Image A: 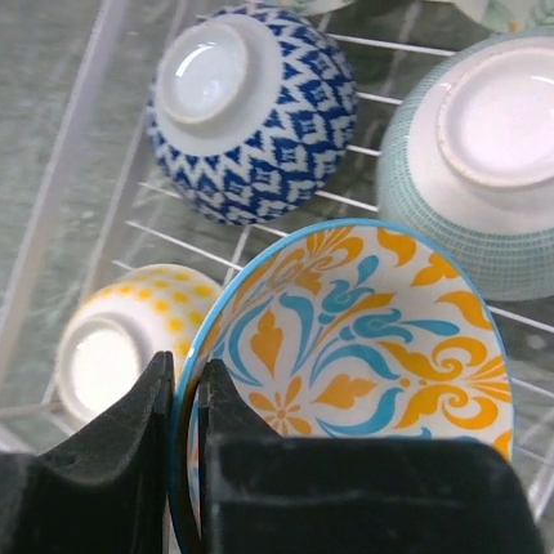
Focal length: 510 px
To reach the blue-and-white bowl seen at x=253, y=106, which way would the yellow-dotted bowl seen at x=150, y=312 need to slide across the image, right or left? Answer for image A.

Right

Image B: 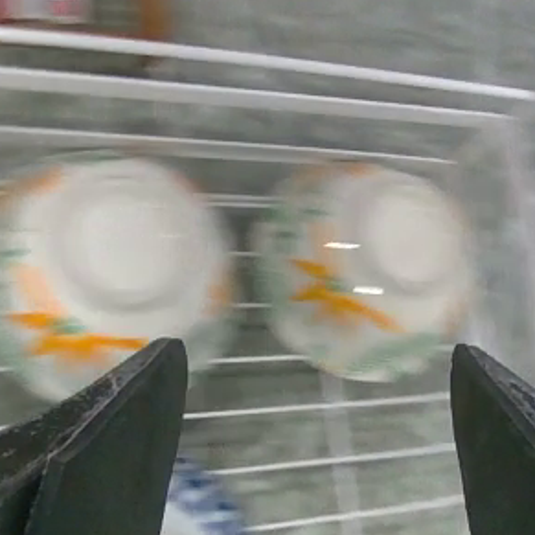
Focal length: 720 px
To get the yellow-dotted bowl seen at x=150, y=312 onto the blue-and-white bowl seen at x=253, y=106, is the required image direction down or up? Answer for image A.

Up

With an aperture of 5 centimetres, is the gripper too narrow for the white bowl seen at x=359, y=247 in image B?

Yep

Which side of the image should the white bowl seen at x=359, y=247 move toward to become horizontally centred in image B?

Left

